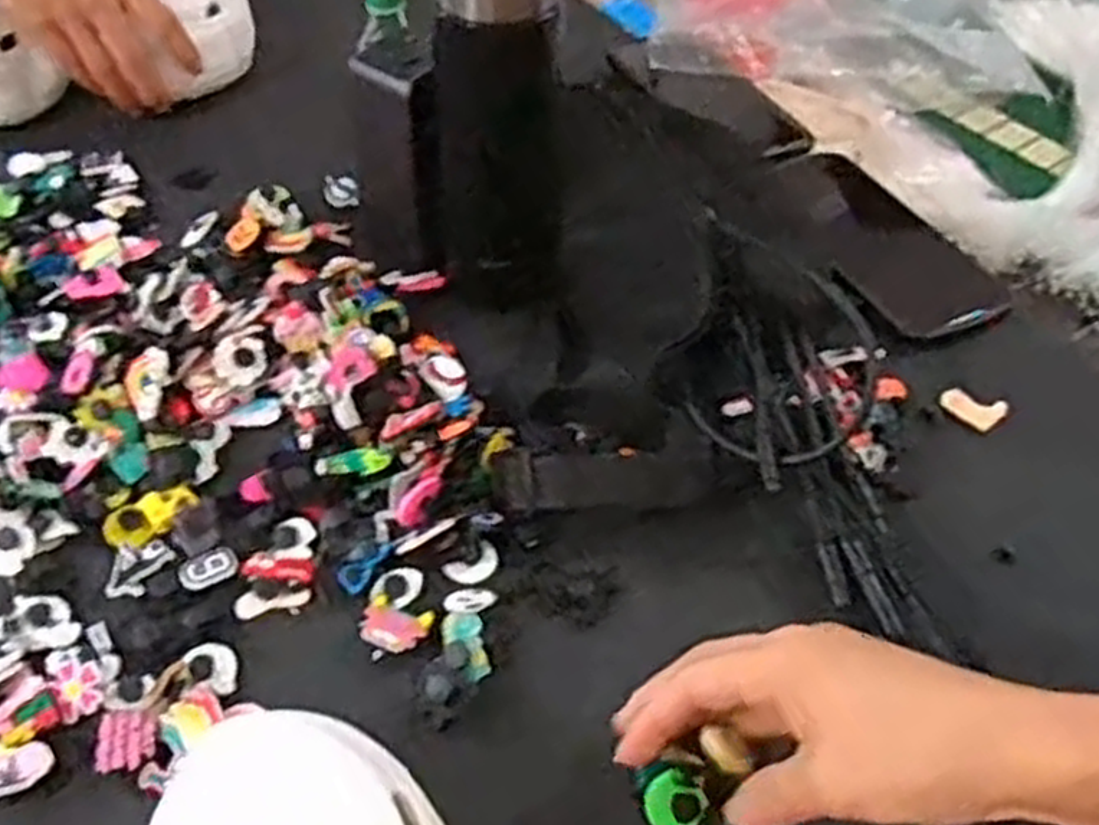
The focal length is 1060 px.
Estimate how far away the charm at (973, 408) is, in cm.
54.8
